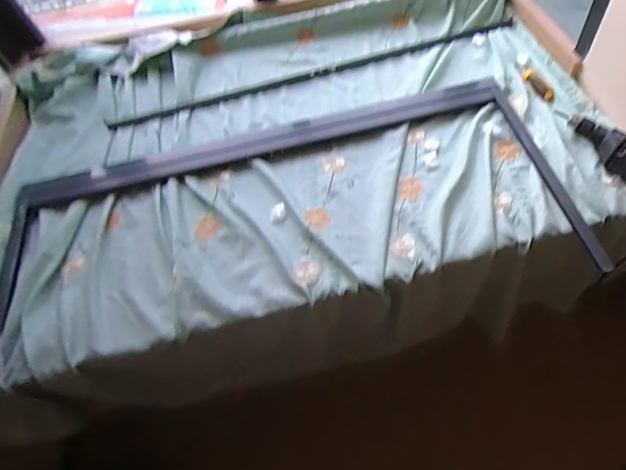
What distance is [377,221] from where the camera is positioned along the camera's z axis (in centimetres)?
89.9

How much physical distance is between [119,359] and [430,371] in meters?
0.746

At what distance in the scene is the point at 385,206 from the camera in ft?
2.989

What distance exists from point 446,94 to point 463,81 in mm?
74

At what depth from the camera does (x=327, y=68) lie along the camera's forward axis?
3.902 ft

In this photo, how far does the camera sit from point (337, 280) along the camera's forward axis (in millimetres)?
838

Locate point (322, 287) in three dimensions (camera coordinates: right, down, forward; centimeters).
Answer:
(2.5, 10.2, 83.1)

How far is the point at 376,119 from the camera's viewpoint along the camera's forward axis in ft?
3.376

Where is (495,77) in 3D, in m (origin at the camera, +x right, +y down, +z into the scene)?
(0.484, -0.417, 1.038)

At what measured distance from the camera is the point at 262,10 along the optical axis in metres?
1.286

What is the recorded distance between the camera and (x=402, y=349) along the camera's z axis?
1106 millimetres

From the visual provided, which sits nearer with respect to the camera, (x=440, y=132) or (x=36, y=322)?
(x=36, y=322)

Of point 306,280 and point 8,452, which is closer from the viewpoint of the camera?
point 306,280

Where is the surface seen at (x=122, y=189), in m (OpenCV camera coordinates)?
(-0.423, -0.106, 1.026)

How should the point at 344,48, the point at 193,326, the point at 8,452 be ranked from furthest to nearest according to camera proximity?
the point at 344,48
the point at 8,452
the point at 193,326

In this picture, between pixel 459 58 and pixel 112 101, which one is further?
pixel 112 101

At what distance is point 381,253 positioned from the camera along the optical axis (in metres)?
0.852

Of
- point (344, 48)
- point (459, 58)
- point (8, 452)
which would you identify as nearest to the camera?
point (8, 452)

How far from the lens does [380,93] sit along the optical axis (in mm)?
1099

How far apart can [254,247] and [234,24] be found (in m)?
0.772

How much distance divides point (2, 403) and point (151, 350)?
0.270 meters

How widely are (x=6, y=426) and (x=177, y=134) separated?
699 mm

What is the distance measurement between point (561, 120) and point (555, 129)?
0.035 m
